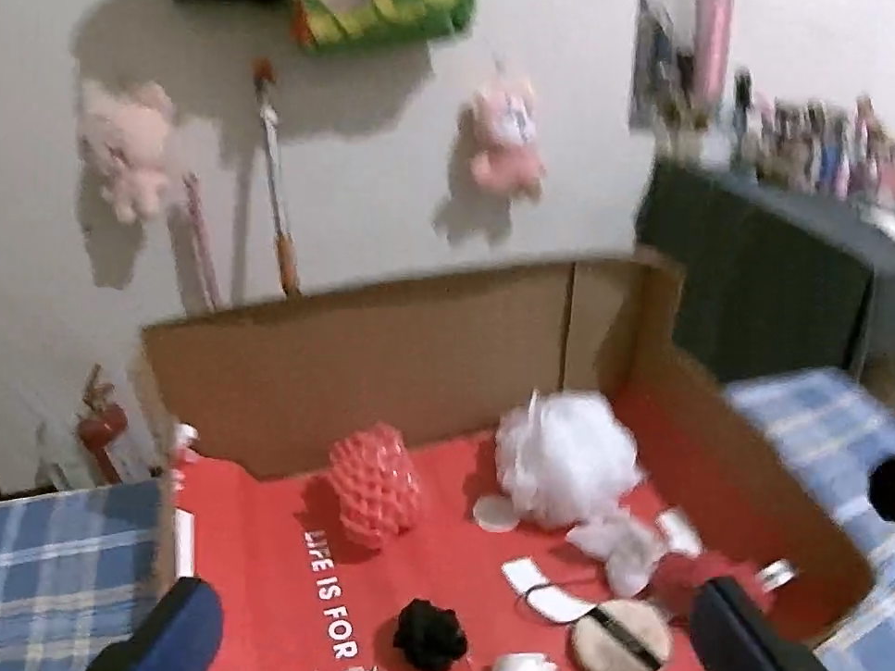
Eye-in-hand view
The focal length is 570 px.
Assuming x increases rightward, does the round beige powder puff have a larger x-coordinate than the image's centre pixel?
[a] yes
[b] no
a
If the left and right halves of the photo were swapped, would the round beige powder puff end up in the left half?
[a] yes
[b] no
a
